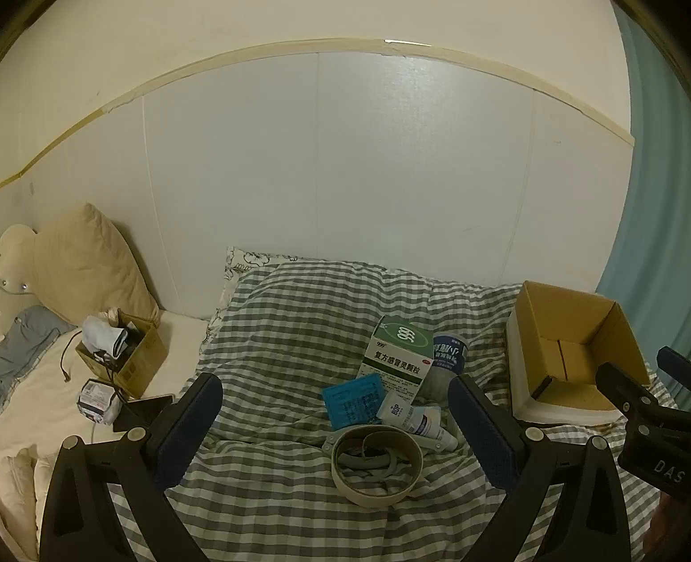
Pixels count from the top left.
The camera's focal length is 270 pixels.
[request] How far do you reckon the spot at pixel <356, 509> is from the small cardboard box @ <123, 353> in cm? No need to be exact. Say it as you would aloud.
[reply] fifty-four centimetres
[request] What distance is the blue packet @ <352, 403> from the camera at in cm? No need to be exact. Say it as you would aloud.
[reply] twenty-eight centimetres
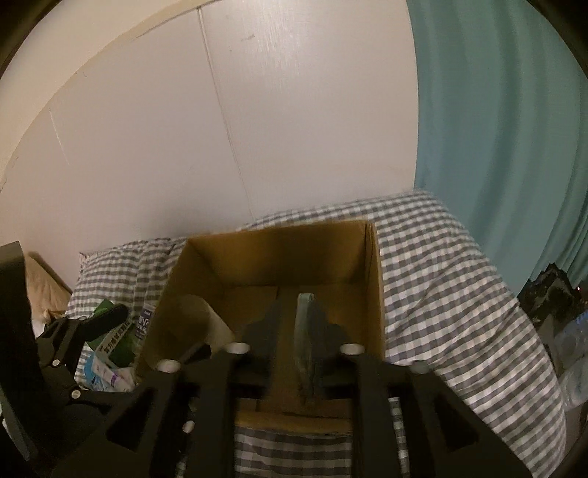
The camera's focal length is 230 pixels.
[request] How far do you reckon the box @ <271, 253> is from the spot at pixel <239, 64> in cm? No need to be exact. Say it as you would aloud.
[reply] twenty-eight centimetres
[request] What distance is the spot at pixel <236, 259> from the camera at in cm? No need to be exact. Say it as you would aloud.
[reply] twenty-seven centimetres
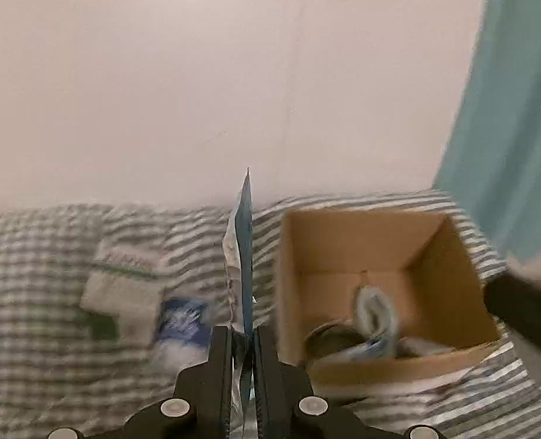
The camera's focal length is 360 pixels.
[request] How far do you reckon the striped bedcover @ <16, 313> is from the single open cardboard box @ <447, 255> in cm? No need to be exact. Say it as you would aloud.
[reply] fifty-two centimetres
[request] What distance is the single open cardboard box @ <447, 255> from the camera at in cm? No need to be exact. Say it as you would aloud.
[reply] forty-one centimetres
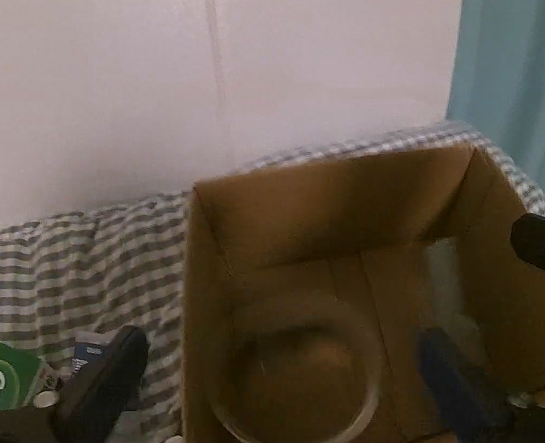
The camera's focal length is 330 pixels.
[request] How far do you reckon the checked bedspread @ <42, 266> is from the white wall @ <133, 56> in cm? No need to be exact. Say it as you would aloud.
[reply] twenty-three centimetres
[request] What distance is the spot at pixel <526, 364> from the camera at in cm? No need to be exact. Say it as you would aloud.
[reply] sixteen centimetres
